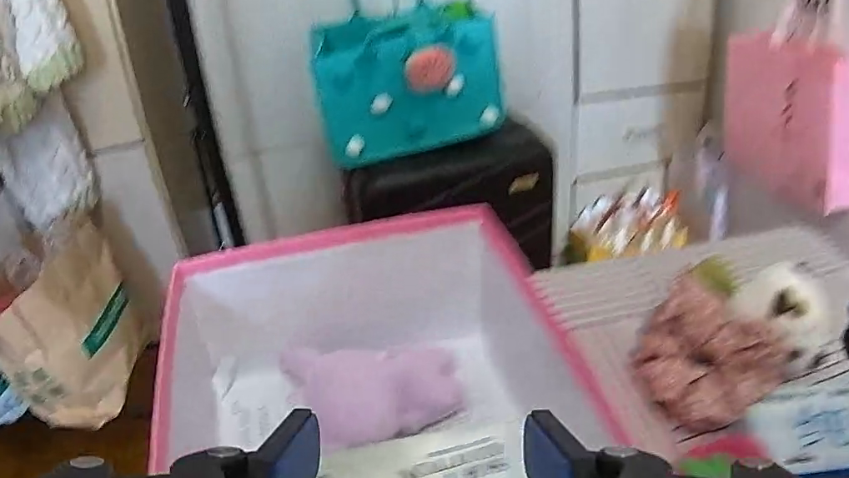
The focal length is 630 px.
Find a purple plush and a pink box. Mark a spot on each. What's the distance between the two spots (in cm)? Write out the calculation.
Purple plush: at (374, 382), depth ~ 38.3 cm
Pink box: at (329, 244), depth ~ 39.2 cm
Offset in the image plane ~ 9.1 cm
Depth offset = 39.2 - 38.3 = 0.9 cm
Total distance = sqrt(offset in the image plane**2 + depth offset**2) = sqrt(9.1**2 + 0.9**2) = 9.1 cm
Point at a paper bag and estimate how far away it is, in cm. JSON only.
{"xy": [66, 332], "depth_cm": 98.3}
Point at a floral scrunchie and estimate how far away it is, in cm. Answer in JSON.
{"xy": [704, 349], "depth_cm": 39.1}
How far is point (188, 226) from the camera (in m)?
1.364
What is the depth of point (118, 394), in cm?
107.9
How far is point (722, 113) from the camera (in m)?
1.213
